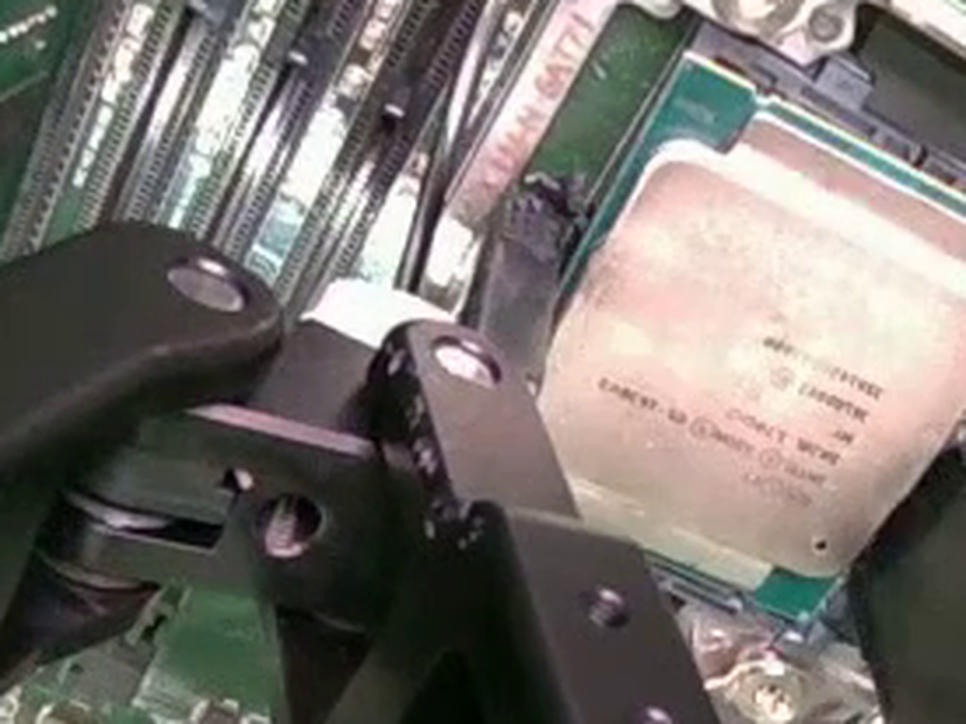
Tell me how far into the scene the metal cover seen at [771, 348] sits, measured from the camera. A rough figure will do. 14 centimeters
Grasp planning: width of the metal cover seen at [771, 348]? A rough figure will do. 4 centimeters
